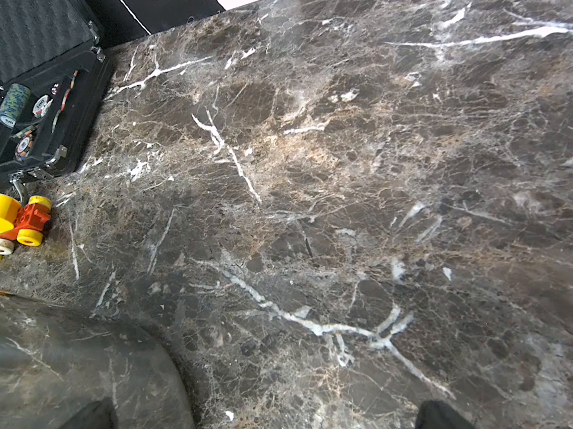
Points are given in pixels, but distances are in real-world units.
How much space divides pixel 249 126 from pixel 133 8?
14.10 inches

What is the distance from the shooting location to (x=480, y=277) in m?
0.21

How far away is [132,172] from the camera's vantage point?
38.6 centimetres

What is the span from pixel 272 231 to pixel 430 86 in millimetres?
176

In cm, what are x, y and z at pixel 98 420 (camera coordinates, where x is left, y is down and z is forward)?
(5.2, 5.3, 7.9)

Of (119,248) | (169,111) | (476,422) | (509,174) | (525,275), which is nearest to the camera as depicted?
(476,422)

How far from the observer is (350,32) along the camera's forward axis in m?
0.34

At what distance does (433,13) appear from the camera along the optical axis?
314mm

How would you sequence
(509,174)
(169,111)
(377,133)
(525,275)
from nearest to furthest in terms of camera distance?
(525,275)
(509,174)
(377,133)
(169,111)

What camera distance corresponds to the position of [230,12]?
447mm

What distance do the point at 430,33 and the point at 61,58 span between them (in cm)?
56.4

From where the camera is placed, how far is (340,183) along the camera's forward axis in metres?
0.27

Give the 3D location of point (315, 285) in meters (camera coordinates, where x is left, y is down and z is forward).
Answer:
(-0.022, 0.052, 0.243)

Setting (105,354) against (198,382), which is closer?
(105,354)

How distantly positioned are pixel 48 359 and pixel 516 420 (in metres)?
0.26

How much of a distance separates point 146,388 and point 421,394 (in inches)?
7.18

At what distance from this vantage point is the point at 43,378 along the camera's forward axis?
0.15 metres

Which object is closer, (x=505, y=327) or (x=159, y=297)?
(x=505, y=327)

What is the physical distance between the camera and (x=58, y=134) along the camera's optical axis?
0.43 metres

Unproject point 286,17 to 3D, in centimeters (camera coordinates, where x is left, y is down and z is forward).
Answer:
(0.2, -22.2, 39.5)

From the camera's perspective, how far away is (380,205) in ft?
0.83

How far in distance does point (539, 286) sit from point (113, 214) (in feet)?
1.32
